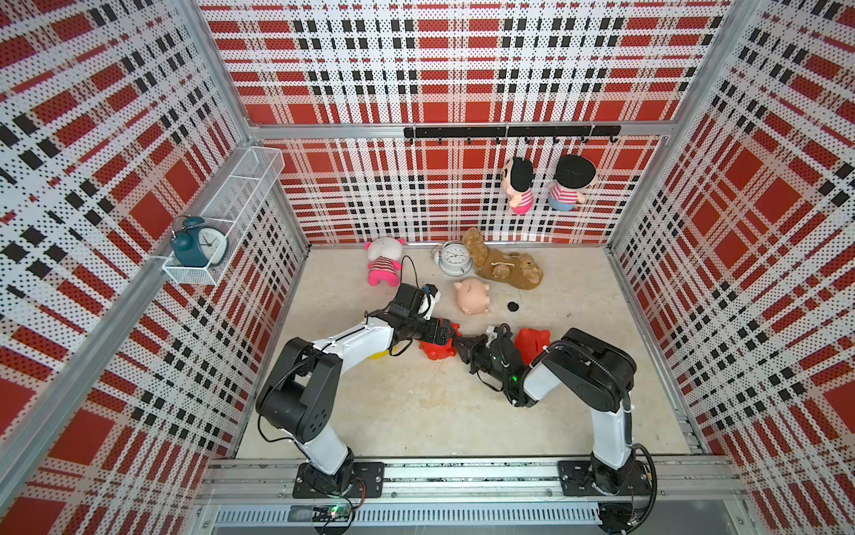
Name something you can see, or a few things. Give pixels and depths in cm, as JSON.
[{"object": "hanging doll blue pants", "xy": [573, 173], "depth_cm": 94.0}, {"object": "brown teddy bear", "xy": [516, 269], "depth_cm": 104.1}, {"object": "teal alarm clock", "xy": [193, 244], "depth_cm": 62.2}, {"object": "pink white plush pig", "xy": [384, 266], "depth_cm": 107.8}, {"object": "white wire shelf basket", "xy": [202, 242], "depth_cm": 65.0}, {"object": "white alarm clock", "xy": [453, 258], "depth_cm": 114.2}]
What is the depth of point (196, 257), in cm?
62.9
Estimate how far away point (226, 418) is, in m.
0.838
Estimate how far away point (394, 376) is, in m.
0.916
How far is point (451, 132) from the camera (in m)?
0.903
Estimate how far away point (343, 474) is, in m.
0.651
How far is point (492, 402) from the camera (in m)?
0.865
